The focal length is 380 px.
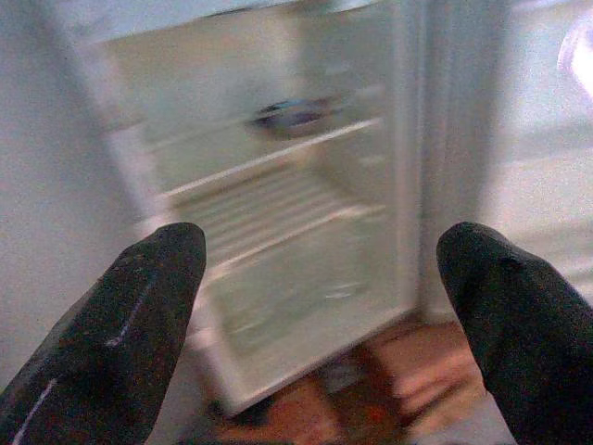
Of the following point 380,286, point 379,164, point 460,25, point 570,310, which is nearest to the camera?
point 570,310

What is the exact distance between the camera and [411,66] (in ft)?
1.65

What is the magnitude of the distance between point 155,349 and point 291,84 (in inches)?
29.93

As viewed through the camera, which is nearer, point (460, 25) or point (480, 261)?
point (480, 261)

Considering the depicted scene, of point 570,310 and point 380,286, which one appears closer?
point 570,310

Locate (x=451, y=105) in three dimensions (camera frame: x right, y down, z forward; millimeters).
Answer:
(200, -158, 494)

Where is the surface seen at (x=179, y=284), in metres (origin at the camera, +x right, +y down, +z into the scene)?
(-0.027, 0.013, 0.083)

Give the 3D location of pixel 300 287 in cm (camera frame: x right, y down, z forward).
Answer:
(0.1, 13.4, 80.0)

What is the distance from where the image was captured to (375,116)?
58.6cm

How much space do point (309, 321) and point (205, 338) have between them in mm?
299

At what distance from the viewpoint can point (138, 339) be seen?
2.49 inches

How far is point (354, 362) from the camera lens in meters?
0.87

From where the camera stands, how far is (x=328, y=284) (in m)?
0.83

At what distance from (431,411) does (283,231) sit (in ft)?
1.73

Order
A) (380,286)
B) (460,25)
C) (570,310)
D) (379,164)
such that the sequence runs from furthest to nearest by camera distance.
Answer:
(380,286) → (379,164) → (460,25) → (570,310)

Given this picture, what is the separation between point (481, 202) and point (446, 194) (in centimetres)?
5.0

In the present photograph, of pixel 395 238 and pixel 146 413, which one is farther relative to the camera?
pixel 395 238

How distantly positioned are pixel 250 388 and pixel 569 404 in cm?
73.1

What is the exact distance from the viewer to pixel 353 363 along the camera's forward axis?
893 millimetres

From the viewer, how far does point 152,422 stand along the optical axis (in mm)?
73

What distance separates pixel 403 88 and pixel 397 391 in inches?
23.11

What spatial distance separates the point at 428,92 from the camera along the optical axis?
0.51 m

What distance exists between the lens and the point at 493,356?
0.08 metres
